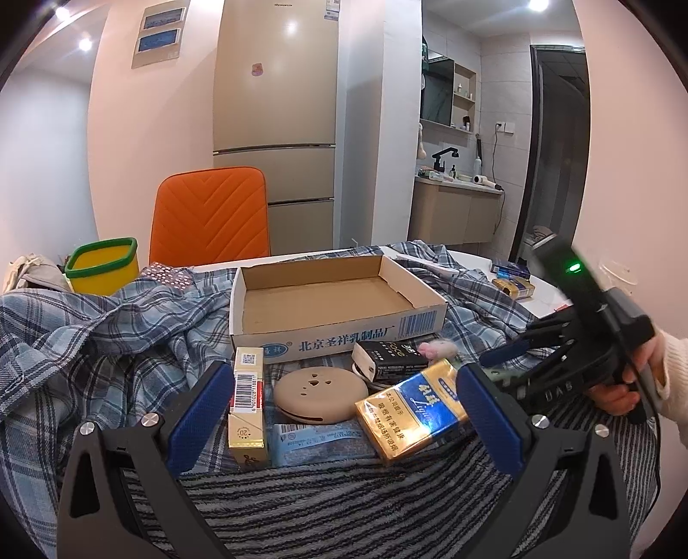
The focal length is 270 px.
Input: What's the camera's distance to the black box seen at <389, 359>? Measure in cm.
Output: The depth is 23.4 centimetres.
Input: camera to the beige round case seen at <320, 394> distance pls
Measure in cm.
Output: Looks like 20.5 centimetres.
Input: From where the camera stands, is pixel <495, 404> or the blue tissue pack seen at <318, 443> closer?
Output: Closer: pixel <495, 404>
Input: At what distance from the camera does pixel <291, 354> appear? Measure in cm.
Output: The camera is 25.2 centimetres from pixel <291, 354>.
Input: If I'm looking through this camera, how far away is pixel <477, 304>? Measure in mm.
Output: Its depth is about 372 millimetres.
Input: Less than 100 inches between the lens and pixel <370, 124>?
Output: yes
